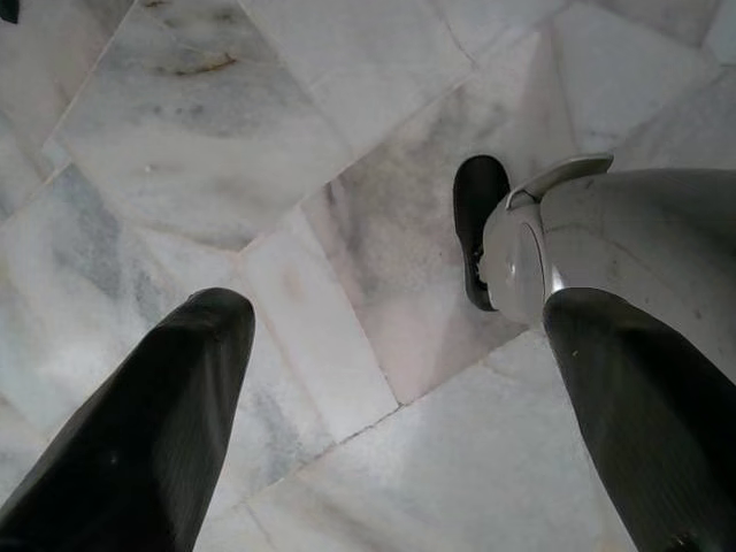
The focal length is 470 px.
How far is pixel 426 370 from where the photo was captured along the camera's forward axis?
0.64 m

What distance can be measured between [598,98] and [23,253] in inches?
32.21

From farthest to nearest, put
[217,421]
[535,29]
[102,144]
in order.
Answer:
[102,144], [535,29], [217,421]

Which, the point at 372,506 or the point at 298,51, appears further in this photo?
the point at 372,506

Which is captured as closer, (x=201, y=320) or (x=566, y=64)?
(x=201, y=320)

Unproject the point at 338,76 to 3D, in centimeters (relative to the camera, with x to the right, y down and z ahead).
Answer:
(-4.3, -24.9, 58.4)

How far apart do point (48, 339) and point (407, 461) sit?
1.890 ft

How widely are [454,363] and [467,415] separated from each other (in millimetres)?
78

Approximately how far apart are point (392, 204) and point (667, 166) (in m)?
0.34

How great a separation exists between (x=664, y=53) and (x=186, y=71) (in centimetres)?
58.3

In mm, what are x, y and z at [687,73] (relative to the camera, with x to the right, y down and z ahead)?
(365, -235, 542)

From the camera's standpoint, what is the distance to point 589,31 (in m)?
0.55

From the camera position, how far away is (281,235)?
63.2cm

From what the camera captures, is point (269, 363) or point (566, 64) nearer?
point (566, 64)

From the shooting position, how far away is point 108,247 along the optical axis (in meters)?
0.67

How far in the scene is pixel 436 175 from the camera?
59.6 centimetres

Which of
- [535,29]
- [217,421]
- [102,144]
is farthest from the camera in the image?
[102,144]

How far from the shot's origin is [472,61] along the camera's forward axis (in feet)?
1.86

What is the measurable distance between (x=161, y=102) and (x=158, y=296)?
0.875ft

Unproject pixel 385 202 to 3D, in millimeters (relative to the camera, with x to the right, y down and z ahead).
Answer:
(17, -94, 609)

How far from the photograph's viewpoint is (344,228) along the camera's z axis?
0.62 m

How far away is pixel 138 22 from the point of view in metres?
0.60

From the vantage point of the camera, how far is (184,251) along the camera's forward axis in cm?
65.4
